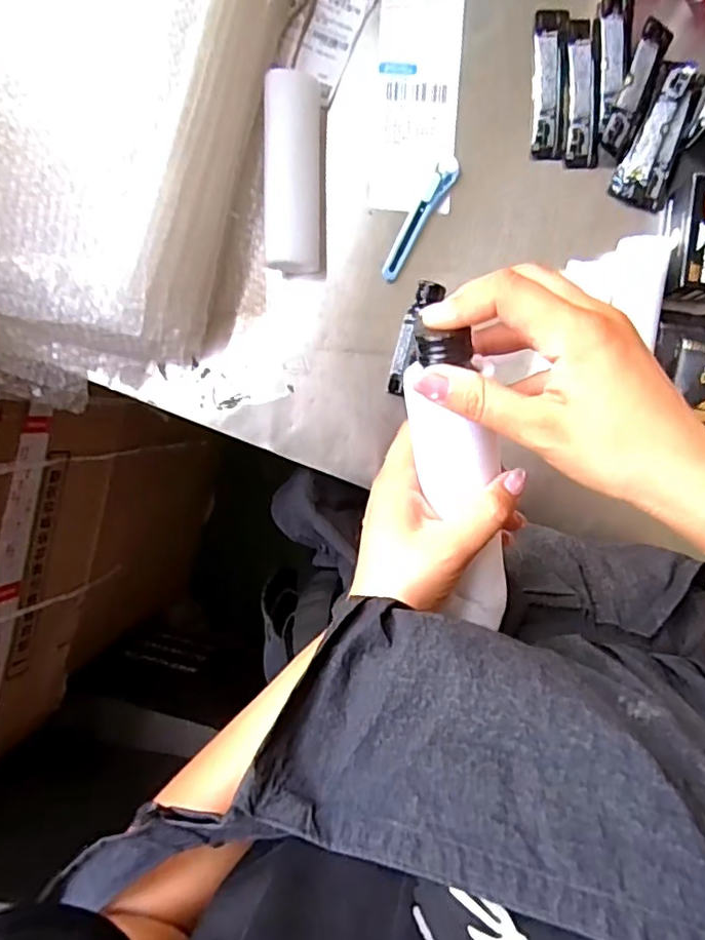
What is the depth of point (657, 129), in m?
0.561
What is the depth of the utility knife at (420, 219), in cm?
57.9
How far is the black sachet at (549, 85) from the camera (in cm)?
56.6
